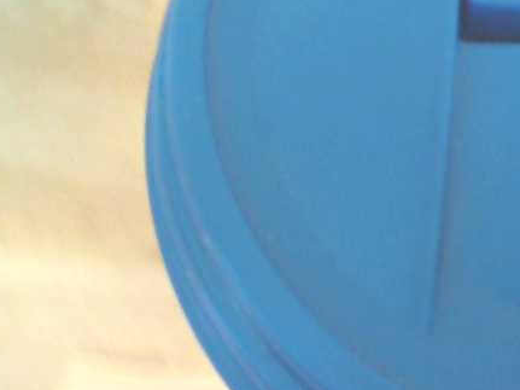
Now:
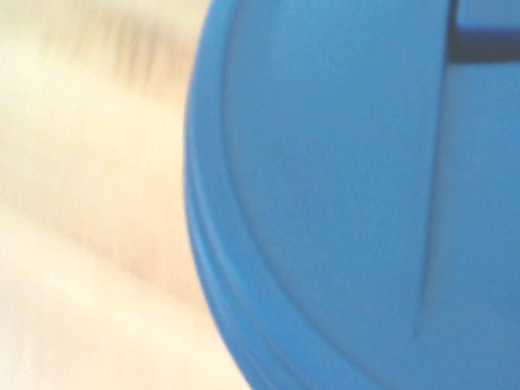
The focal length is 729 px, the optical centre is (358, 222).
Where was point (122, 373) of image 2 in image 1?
out of view
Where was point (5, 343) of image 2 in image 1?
out of view
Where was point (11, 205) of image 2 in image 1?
out of view
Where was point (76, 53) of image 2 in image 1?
out of view
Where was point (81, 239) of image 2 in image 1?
out of view
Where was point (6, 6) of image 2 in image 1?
out of view
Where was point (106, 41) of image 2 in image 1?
out of view
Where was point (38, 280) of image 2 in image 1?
out of view
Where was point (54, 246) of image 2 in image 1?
out of view
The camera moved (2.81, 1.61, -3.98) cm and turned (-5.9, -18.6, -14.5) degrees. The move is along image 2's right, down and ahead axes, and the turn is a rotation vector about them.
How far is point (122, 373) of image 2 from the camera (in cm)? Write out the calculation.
Match in image 1: out of view, so can't triangulate
Depth ≈ 40.2 cm
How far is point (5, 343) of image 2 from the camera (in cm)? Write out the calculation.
Match in image 1: out of view, so can't triangulate
Depth ≈ 41.9 cm
